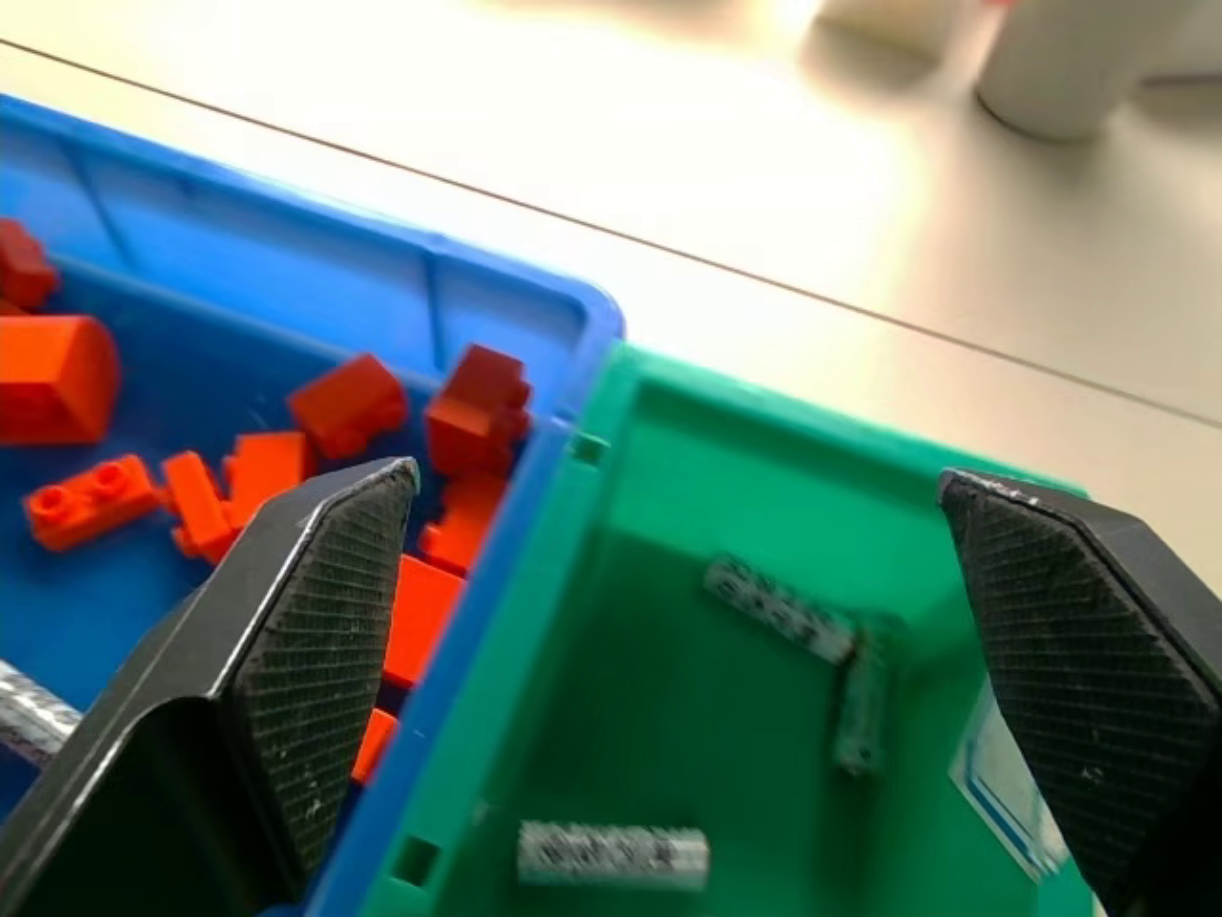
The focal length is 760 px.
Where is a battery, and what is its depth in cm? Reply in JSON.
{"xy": [558, 854], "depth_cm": 17.8}
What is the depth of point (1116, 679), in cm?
6.5
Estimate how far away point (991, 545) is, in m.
0.088
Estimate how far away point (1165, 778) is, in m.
0.060
